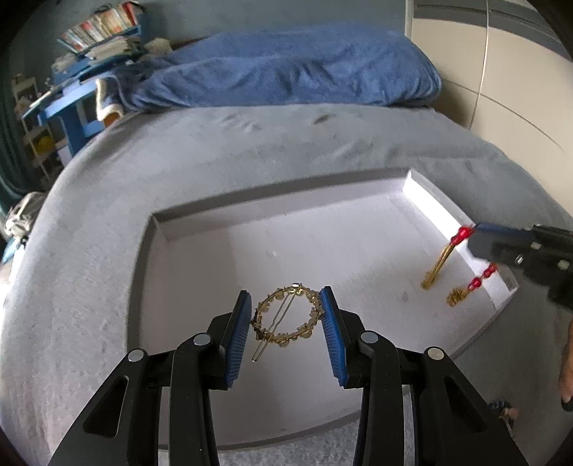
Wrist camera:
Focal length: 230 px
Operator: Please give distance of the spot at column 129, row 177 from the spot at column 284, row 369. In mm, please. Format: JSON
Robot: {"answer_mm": 372}
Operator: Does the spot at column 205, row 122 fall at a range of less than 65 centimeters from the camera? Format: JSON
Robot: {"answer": true}
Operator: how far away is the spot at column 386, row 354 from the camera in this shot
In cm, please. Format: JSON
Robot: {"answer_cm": 6.5}
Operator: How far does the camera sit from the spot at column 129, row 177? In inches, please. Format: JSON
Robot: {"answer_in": 12.3}
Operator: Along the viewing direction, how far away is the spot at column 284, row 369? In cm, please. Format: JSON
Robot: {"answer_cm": 12.4}
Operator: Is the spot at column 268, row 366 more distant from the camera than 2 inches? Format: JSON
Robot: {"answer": true}
